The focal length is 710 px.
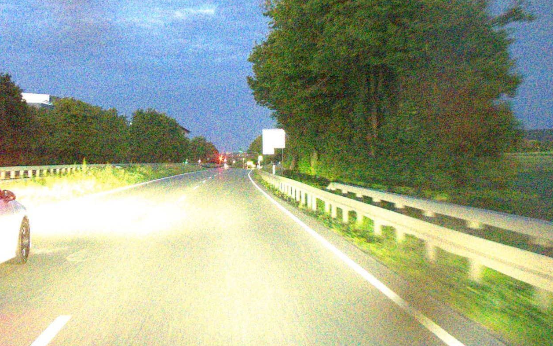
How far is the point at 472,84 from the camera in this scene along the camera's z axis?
17.3 m

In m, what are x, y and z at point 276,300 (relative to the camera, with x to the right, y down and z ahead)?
(-0.01, 1.33, 7.81)

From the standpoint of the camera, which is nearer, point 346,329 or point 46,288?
point 346,329

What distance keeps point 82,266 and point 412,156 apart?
12109mm

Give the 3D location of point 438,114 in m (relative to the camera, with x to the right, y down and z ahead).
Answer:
(4.14, -1.42, 18.43)

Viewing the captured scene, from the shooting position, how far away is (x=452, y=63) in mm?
19065

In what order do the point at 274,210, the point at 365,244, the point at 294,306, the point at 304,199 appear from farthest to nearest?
the point at 304,199
the point at 274,210
the point at 365,244
the point at 294,306

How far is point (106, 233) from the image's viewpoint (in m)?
14.4

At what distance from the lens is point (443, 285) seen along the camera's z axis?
9.22 meters

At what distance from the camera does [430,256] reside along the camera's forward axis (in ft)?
38.9

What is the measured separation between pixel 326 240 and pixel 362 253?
186 centimetres

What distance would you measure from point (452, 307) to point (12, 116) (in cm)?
6016

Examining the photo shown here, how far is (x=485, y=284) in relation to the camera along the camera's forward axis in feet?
30.6

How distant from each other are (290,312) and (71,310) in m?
2.19

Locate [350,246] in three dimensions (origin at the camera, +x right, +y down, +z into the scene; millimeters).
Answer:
(1335, 1260, 13015)

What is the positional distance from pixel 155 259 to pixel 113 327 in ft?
13.9

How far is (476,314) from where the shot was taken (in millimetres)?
7411

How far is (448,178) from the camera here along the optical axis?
17329 mm

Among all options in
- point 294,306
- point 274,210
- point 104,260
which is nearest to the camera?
point 294,306

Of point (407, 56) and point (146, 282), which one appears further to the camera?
point (407, 56)

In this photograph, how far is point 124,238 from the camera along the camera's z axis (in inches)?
533

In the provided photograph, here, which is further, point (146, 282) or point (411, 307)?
point (146, 282)

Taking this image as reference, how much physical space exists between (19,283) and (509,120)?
12287 millimetres
